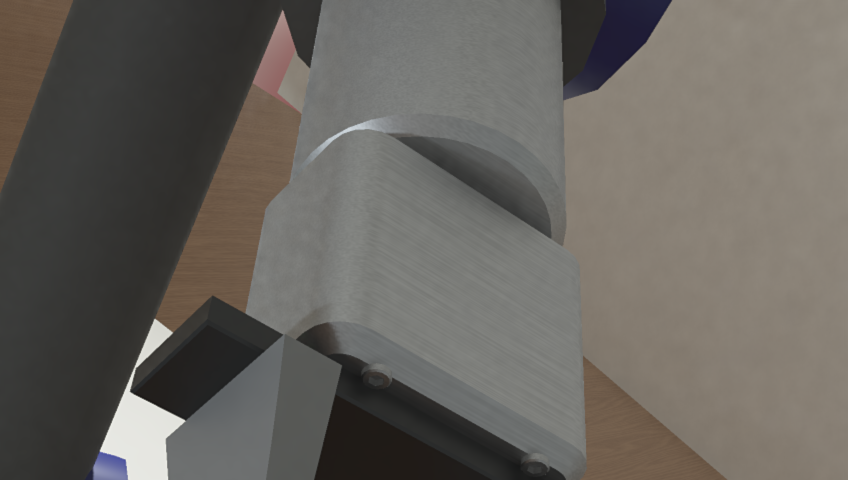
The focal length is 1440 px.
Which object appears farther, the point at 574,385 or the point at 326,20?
the point at 326,20

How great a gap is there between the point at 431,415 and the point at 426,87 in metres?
0.068

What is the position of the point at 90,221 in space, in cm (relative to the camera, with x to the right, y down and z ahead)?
(-13.0, -0.7, 56.2)

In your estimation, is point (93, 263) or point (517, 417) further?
point (93, 263)

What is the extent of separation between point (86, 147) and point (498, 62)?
0.306m

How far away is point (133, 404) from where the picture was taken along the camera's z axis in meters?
1.087

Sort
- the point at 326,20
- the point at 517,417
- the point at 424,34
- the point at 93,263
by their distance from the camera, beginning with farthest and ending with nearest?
1. the point at 93,263
2. the point at 326,20
3. the point at 424,34
4. the point at 517,417

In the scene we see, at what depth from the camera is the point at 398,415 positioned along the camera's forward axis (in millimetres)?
233

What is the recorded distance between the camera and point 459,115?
0.885ft

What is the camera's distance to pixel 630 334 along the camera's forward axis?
4.193 meters

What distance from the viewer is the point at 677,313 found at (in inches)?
160.34

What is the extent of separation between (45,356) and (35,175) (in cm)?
7.2

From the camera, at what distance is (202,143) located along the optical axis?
57.0 cm

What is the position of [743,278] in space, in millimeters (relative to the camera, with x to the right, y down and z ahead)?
(868, 105, 3918)

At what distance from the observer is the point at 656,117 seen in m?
4.267

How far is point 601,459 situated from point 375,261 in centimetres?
339.9

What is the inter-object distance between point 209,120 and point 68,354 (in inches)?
4.32

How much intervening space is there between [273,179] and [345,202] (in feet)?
14.504

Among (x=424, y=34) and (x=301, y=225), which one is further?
(x=424, y=34)

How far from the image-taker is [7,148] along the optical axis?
12.446ft

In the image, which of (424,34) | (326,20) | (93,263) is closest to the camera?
(424,34)

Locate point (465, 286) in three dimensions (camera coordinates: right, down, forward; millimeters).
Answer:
(7, 8, 253)

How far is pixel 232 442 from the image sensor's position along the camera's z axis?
21.8 centimetres
